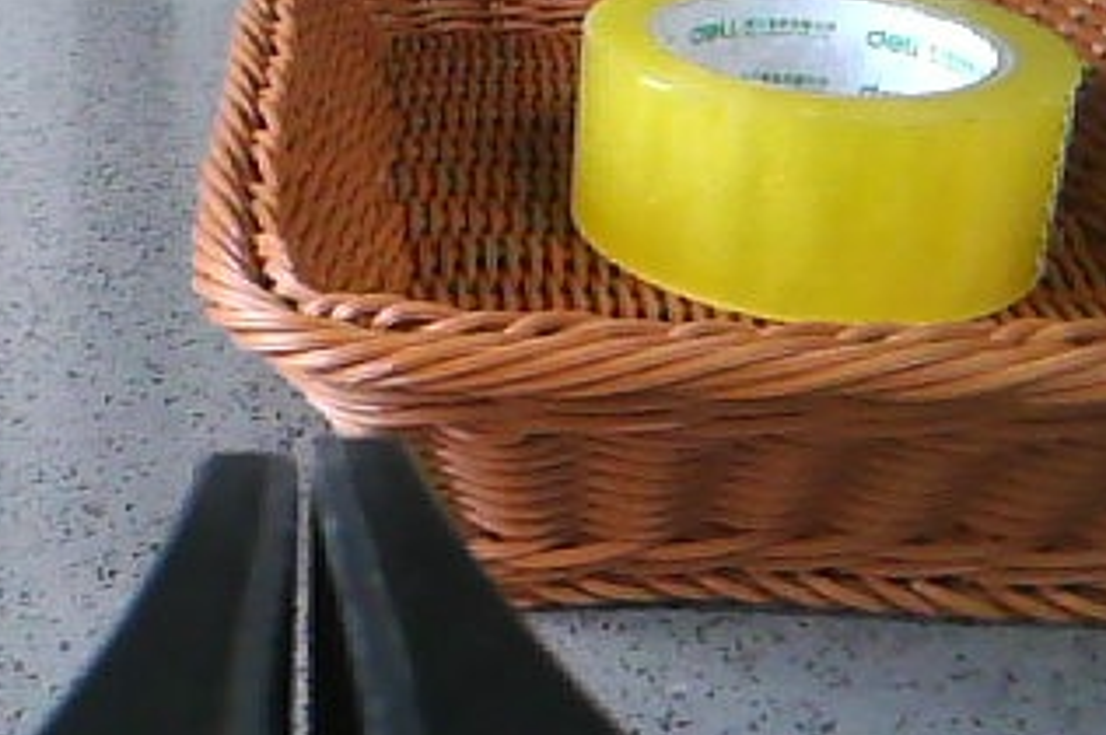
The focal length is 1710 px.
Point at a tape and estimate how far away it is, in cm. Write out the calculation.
Pixel: (806, 141)
Endpoints: (578, 121), (1058, 174)
Span in pixels = √((1058 - 578)² + (174 - 121)²) = 483 px
True span ≈ 10.4 cm
Distance = focal length · true span / span in pixels = 1710 · 10.4 / 483 = 36.8 cm
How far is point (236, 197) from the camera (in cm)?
31.1
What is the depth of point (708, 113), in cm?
36.5
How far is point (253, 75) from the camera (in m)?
0.37
